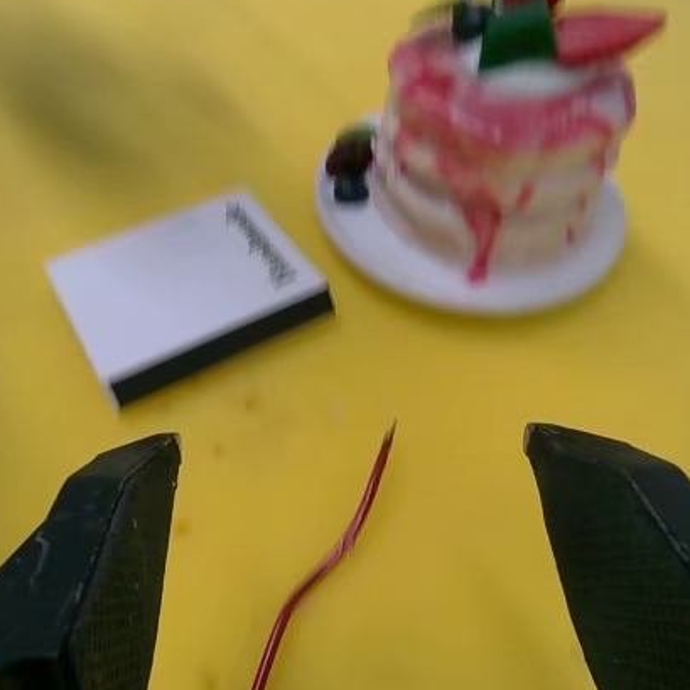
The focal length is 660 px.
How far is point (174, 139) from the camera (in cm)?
30.5
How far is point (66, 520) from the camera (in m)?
0.07
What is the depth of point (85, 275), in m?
0.24
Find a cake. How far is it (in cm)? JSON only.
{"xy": [508, 113], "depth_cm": 20.0}
